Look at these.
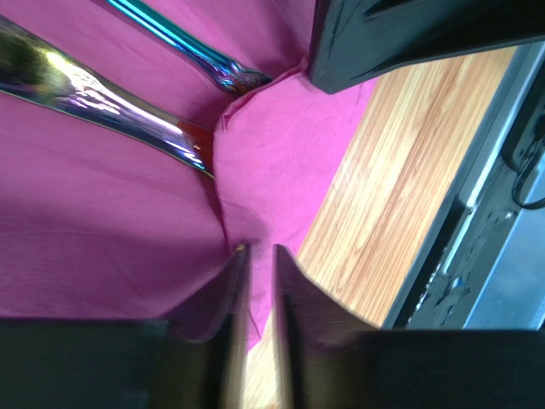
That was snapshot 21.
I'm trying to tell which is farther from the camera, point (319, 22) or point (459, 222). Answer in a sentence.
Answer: Between point (319, 22) and point (459, 222), the object deeper in the scene is point (459, 222).
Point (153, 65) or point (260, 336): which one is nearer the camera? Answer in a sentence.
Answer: For point (153, 65) versus point (260, 336), closer to the camera is point (153, 65).
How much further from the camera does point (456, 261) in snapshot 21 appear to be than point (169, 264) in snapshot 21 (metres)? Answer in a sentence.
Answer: The depth gap between point (169, 264) in snapshot 21 and the farther point (456, 261) in snapshot 21 is 0.182m.
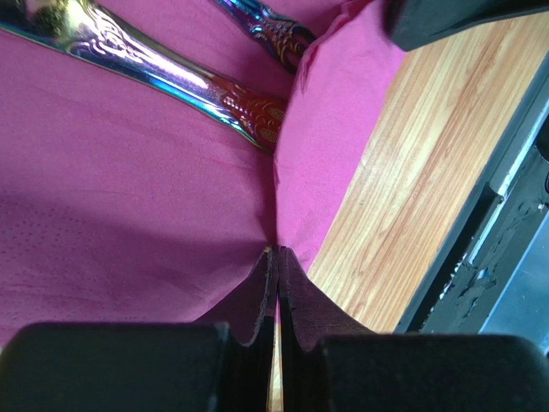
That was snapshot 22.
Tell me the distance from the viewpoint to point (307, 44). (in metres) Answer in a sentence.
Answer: The range from the camera to point (307, 44) is 0.124m.
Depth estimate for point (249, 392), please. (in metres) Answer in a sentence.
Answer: The camera is separated from point (249, 392) by 0.054m.
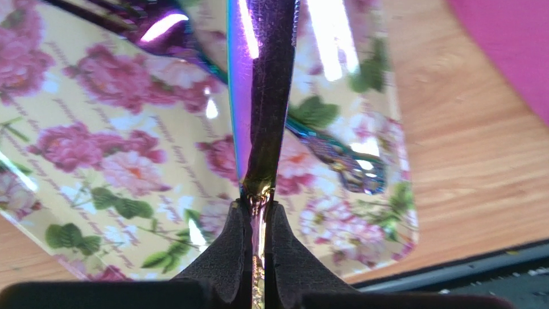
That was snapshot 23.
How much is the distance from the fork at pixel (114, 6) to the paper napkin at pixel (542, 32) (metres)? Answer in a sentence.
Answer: Between the fork at pixel (114, 6) and the paper napkin at pixel (542, 32), the distance is 0.194m.
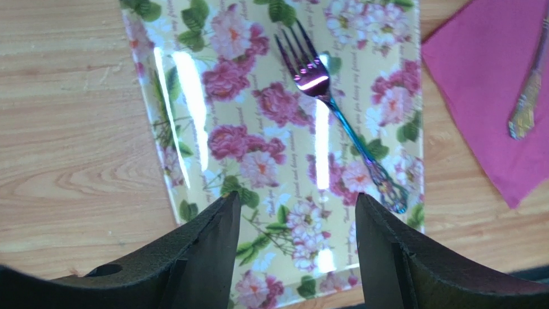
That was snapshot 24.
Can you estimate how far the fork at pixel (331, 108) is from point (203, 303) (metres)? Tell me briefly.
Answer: Straight-line distance, point (203, 303) to the fork at pixel (331, 108): 0.230m.
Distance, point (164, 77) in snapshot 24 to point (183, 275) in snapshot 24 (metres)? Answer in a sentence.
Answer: Point (164, 77) in snapshot 24 and point (183, 275) in snapshot 24 sit about 0.224m from each other.
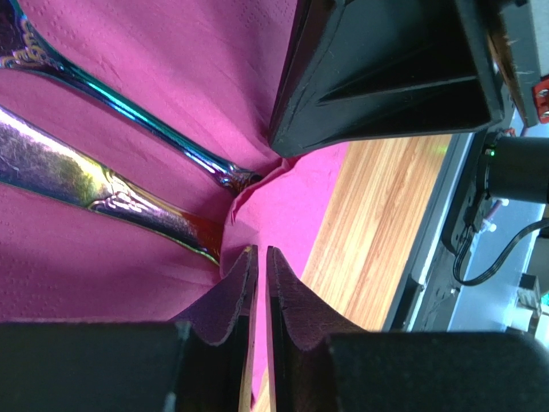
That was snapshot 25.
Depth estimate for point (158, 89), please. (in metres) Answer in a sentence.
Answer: Point (158, 89) is at a depth of 0.120m.
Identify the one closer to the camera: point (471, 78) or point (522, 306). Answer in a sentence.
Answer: Comparing how far point (471, 78) and point (522, 306) are from the camera, the nearer is point (471, 78).
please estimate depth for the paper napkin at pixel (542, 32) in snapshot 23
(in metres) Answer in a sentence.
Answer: Relative to the camera, the paper napkin at pixel (542, 32) in snapshot 23 sits at a depth of 0.178m.
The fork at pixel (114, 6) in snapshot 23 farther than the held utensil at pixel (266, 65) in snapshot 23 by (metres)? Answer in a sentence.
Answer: Subtracting the depth of the held utensil at pixel (266, 65) in snapshot 23 from that of the fork at pixel (114, 6) in snapshot 23 gives 0.037m.
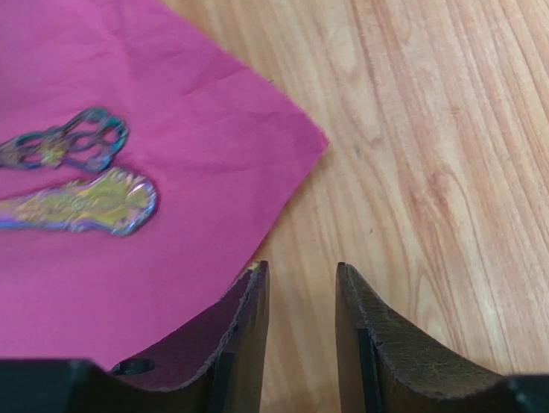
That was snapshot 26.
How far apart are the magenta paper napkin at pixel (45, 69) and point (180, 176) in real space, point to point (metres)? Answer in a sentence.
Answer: Point (180, 176) lies at a distance from the magenta paper napkin at pixel (45, 69) of about 0.075m.
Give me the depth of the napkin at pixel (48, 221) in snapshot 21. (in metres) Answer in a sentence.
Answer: The napkin at pixel (48, 221) in snapshot 21 sits 0.097m from the camera.
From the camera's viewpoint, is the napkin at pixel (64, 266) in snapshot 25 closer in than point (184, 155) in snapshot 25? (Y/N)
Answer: Y.
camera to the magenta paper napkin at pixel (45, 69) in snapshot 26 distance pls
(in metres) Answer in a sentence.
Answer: The distance between the lens and the magenta paper napkin at pixel (45, 69) in snapshot 26 is 0.203m.
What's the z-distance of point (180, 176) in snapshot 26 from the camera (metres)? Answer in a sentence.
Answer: The camera is separated from point (180, 176) in snapshot 26 by 0.187m.
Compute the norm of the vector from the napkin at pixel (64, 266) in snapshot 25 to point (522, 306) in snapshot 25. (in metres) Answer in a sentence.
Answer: distance from the napkin at pixel (64, 266) in snapshot 25 to point (522, 306) in snapshot 25 is roughly 0.914m
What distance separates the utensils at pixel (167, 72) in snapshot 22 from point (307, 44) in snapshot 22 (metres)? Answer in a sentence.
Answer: The straight-line distance between the utensils at pixel (167, 72) in snapshot 22 and point (307, 44) in snapshot 22 is 0.049m.
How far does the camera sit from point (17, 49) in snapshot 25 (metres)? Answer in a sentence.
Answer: The image puts point (17, 49) in snapshot 25 at a depth of 0.091m.
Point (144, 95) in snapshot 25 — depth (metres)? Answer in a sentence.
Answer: Point (144, 95) in snapshot 25 appears at a camera distance of 0.117m.
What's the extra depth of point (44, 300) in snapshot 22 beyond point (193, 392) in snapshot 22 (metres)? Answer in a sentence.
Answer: Seen from the camera, point (44, 300) in snapshot 22 lies further off than point (193, 392) in snapshot 22 by about 0.077m.
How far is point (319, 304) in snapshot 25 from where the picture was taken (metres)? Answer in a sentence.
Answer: Point (319, 304) in snapshot 25 is at a depth of 0.089m.
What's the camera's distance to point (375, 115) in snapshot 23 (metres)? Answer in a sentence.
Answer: Measured from the camera, point (375, 115) in snapshot 23 is 0.192m away.
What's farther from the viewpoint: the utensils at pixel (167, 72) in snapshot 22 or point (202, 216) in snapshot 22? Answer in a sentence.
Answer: Seen from the camera, of the utensils at pixel (167, 72) in snapshot 22 and point (202, 216) in snapshot 22 the further one is point (202, 216) in snapshot 22.
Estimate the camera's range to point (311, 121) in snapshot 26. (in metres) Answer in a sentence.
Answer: The camera sees point (311, 121) in snapshot 26 at a depth of 0.168m.
